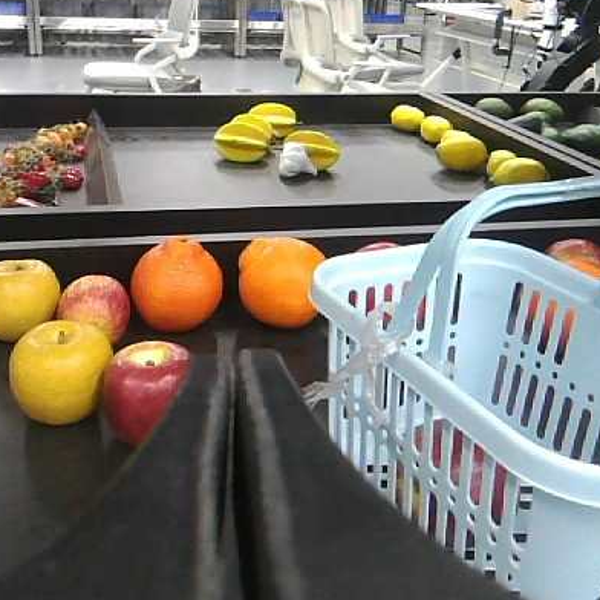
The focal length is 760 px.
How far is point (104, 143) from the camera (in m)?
1.281
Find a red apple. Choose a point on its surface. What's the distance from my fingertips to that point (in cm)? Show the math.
Where the fingertips would meet: pixel (237, 403), depth ≈ 12.0 cm
Red apple: pixel (144, 375), depth ≈ 56.8 cm
Ahead = object depth − fingertip depth = 56.8 − 12.0 = 44.8 cm
Right of the fingertips ≈ -6.9 cm
Down from the fingertips ≈ 9.1 cm
Total distance = √(ahead² + right² + down²) = √(44.8² + (-6.9)² + 9.1²) = 46.2 cm
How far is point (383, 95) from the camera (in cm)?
168.1
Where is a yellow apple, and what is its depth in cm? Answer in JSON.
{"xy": [14, 291], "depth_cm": 71.1}
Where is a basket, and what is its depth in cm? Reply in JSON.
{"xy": [545, 418], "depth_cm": 59.8}
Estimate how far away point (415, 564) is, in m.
0.065
